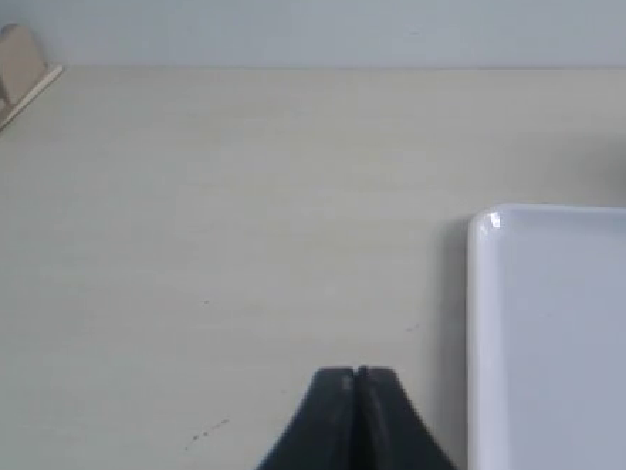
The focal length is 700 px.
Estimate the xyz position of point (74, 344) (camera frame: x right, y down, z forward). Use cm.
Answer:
(-12.9, 5.9, 39.0)

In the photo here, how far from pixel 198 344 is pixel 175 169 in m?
0.192

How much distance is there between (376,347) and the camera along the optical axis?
1.206ft

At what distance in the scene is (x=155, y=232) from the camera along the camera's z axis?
0.470 meters

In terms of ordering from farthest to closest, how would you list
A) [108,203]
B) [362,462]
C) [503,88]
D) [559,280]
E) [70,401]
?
[503,88]
[108,203]
[559,280]
[70,401]
[362,462]

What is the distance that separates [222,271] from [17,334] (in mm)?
116

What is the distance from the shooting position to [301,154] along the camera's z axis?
0.540 m

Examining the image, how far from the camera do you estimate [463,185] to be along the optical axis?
48.8 centimetres

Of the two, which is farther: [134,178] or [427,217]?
[134,178]

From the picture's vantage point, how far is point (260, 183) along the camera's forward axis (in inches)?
20.08

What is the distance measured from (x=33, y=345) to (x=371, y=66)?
1.331 ft

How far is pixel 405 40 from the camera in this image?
0.644m

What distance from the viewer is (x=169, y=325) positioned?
395 mm

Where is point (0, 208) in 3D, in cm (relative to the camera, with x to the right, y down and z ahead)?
(-21.9, -1.9, 50.9)

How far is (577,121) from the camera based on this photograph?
0.552 meters

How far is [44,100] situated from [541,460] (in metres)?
0.537

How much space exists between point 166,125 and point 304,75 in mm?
145

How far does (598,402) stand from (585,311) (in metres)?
0.064

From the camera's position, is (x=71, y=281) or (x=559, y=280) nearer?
(x=559, y=280)

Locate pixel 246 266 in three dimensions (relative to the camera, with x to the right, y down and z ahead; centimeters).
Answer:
(-4.1, 1.9, 43.3)

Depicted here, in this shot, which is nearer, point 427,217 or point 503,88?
point 427,217

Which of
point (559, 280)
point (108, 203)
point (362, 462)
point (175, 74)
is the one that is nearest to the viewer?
point (362, 462)

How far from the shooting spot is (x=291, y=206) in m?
0.483
